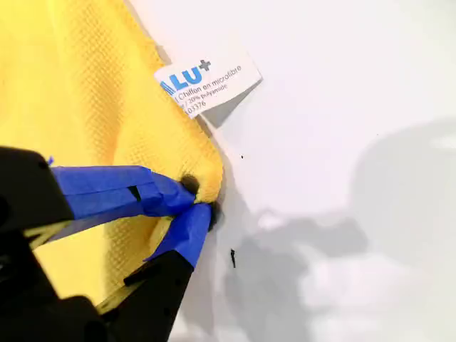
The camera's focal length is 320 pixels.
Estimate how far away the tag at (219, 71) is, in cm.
15.1
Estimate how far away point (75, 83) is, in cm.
16.0
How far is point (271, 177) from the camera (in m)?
0.153
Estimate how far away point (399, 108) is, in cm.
12.7
